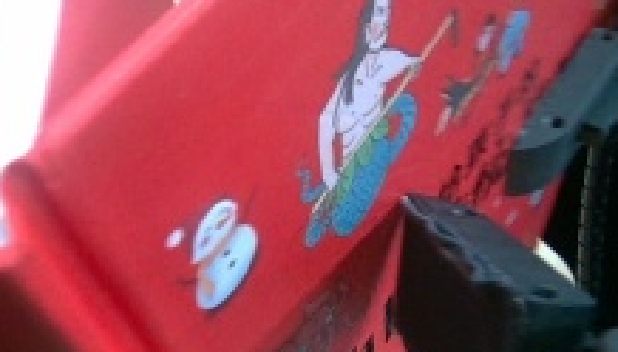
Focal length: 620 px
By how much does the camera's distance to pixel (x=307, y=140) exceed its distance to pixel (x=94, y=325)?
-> 0.8 inches
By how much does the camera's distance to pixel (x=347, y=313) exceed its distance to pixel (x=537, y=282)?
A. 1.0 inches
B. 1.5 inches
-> A. 1.0 inches
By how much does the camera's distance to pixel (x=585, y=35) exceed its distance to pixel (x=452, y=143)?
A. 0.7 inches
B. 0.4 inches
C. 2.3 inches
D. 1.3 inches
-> C. 2.3 inches
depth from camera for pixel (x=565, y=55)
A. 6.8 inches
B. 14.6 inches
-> A. 6.8 inches
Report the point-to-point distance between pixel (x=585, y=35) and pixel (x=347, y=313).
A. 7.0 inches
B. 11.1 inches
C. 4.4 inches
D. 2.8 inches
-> C. 4.4 inches
